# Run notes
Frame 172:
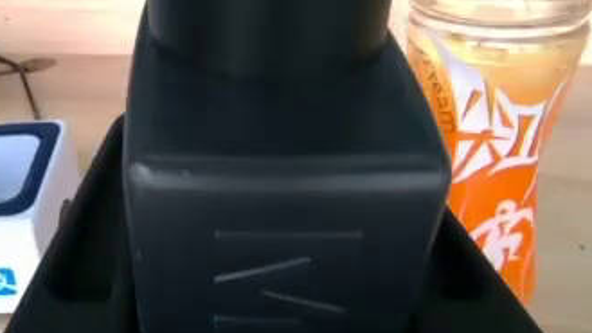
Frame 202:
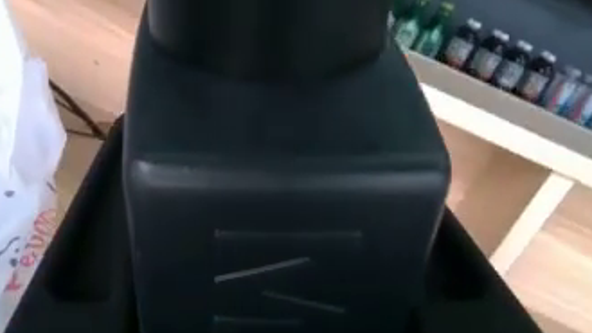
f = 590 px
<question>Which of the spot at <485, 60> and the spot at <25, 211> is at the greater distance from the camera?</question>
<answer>The spot at <485, 60>.</answer>
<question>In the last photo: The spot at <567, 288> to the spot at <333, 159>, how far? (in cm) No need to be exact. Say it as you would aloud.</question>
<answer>Sixty centimetres.</answer>
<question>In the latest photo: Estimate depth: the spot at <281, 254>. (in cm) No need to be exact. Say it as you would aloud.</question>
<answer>Seven centimetres.</answer>
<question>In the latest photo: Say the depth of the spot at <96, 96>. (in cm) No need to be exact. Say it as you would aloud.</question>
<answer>Fifty-seven centimetres.</answer>
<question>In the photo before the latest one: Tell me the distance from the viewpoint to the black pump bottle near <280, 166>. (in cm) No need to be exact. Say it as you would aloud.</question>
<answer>Six centimetres.</answer>
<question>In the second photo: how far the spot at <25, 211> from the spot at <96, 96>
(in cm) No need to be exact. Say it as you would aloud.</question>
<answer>Thirty-one centimetres.</answer>
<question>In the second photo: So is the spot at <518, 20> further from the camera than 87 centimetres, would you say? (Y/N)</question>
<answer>Y.</answer>
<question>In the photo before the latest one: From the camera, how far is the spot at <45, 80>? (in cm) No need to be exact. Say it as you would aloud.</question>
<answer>Sixty centimetres.</answer>
